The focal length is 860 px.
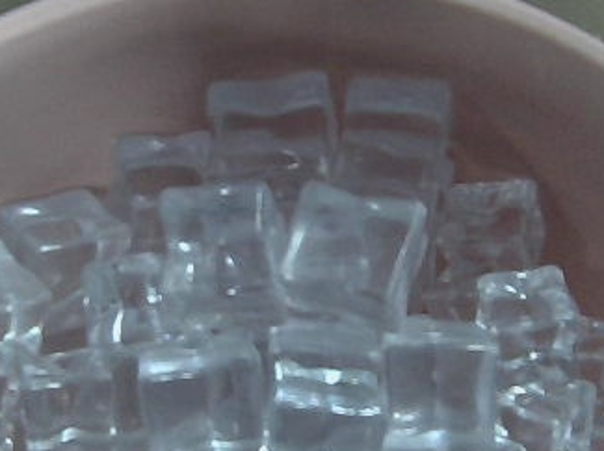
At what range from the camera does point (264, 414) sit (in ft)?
0.551

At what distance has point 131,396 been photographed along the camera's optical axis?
0.171 meters

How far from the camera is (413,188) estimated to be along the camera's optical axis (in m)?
0.172

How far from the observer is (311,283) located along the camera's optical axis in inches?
6.51

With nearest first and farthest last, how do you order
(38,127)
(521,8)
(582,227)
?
(521,8) → (38,127) → (582,227)

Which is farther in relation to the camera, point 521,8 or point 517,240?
point 517,240

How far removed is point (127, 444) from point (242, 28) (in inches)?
3.38

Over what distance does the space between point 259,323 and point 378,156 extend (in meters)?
0.040

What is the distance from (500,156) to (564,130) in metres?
0.022

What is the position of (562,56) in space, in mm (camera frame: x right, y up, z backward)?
(42, 27, -140)

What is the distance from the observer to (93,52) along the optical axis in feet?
0.461

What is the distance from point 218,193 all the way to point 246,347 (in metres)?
0.031

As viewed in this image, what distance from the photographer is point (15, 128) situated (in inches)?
6.07

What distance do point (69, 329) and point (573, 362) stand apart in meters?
0.106

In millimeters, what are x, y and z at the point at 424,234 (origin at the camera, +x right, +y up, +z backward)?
(25, -2, -174)

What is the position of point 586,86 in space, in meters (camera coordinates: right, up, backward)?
(0.047, 0.023, -0.145)

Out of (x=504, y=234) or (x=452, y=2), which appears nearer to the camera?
(x=452, y=2)

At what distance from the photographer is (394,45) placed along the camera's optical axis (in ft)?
0.505

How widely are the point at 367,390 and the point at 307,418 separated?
0.042 feet

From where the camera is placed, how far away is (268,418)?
168 millimetres

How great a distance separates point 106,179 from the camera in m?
0.183

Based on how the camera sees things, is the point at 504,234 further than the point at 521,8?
Yes

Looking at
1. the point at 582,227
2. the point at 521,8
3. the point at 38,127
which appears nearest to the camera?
the point at 521,8
